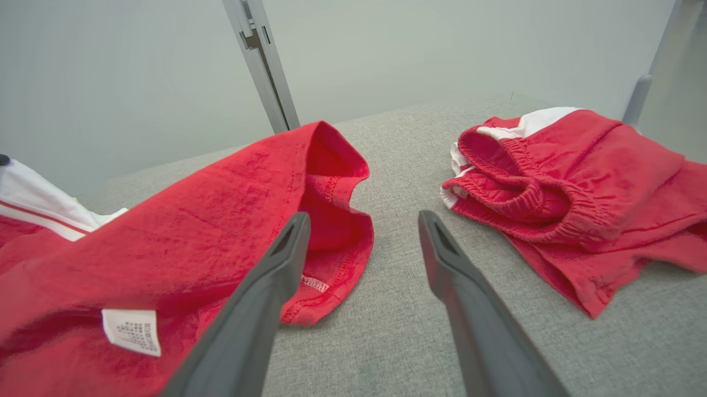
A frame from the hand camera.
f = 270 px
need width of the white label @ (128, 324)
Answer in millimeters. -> 24 mm
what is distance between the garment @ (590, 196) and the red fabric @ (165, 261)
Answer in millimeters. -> 252 mm
